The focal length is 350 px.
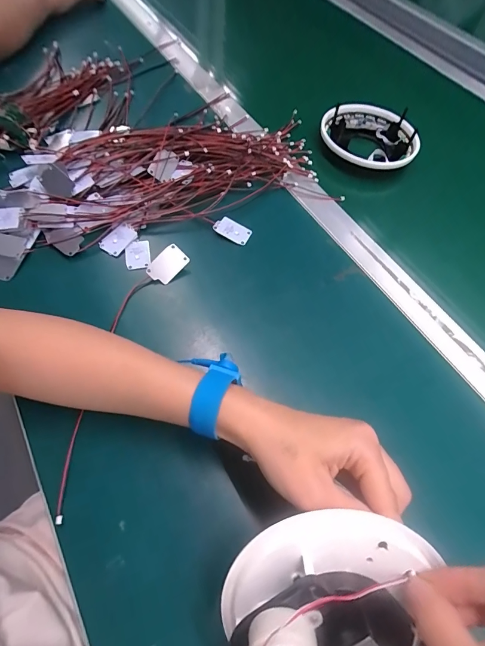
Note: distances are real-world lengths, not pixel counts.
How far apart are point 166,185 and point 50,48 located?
0.389 m

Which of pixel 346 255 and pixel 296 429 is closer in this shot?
pixel 296 429

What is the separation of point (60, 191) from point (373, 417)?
390 millimetres

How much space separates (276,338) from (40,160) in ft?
1.090

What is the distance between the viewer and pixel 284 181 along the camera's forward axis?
0.430 m

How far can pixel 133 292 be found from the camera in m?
0.340

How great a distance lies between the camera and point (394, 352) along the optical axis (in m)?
0.341

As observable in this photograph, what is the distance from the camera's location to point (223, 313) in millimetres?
344

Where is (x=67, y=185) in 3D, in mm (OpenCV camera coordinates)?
(-183, -144, 361)

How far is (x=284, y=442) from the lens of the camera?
0.204 meters

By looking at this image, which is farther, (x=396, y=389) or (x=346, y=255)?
(x=346, y=255)

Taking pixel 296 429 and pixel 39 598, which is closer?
pixel 296 429

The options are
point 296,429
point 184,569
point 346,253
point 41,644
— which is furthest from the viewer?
point 346,253

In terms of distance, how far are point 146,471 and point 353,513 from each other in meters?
0.152

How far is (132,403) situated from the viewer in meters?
0.241

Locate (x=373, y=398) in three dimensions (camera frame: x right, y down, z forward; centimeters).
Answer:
(12.7, 7.3, 33.3)

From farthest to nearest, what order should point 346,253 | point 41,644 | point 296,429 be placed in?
point 346,253
point 41,644
point 296,429

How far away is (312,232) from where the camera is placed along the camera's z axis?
1.301ft

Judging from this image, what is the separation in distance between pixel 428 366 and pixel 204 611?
271 millimetres

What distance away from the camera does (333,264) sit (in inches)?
14.72

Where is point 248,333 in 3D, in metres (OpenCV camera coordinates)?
(0.006, 0.010, 0.343)

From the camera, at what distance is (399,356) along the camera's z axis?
0.339 metres

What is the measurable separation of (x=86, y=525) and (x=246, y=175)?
0.382 metres
